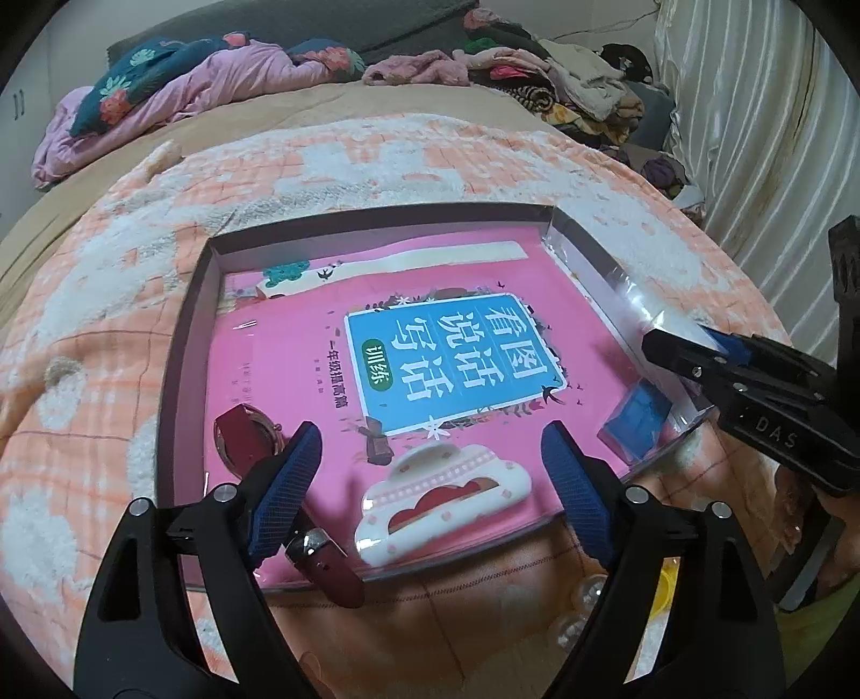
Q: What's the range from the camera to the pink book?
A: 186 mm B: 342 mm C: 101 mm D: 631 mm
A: A
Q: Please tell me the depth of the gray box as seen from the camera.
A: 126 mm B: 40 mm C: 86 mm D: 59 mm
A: A
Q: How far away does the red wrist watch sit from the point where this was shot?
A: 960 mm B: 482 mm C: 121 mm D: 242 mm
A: C
